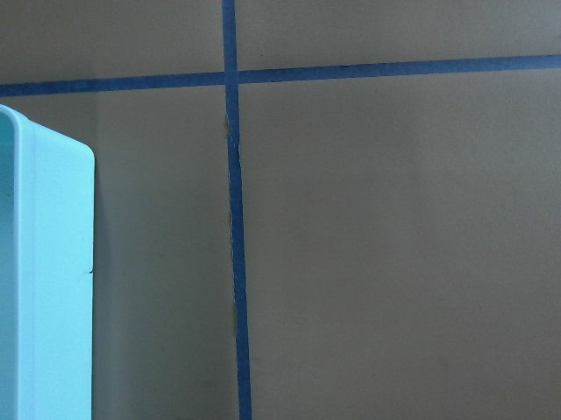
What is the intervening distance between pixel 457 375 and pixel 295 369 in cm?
12.9

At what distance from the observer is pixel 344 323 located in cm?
32.5

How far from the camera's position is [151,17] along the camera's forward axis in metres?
0.324

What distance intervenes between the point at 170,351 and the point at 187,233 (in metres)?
0.097

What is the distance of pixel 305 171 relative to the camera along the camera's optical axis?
324 millimetres

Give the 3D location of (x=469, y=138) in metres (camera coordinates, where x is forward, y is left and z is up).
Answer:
(0.319, -0.148, 0.055)

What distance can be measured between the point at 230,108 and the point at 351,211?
0.126m

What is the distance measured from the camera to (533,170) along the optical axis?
31.8cm

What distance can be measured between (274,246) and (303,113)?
10.9cm

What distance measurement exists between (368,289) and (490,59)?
0.205m

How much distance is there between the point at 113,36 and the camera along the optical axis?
0.326m

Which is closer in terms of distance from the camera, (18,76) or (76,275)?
(76,275)

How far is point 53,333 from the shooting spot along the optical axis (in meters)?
0.258

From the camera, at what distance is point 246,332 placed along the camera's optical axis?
0.328m

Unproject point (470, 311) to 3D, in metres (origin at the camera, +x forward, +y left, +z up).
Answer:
(0.322, -0.150, -0.082)

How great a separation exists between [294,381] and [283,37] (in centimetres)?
27.6

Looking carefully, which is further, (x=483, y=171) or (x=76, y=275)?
(x=483, y=171)

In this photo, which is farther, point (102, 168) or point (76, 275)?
point (102, 168)

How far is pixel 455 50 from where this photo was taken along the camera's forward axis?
318 millimetres

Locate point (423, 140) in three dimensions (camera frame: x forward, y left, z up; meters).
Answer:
(0.320, -0.112, 0.054)

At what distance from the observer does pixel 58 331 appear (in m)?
0.263
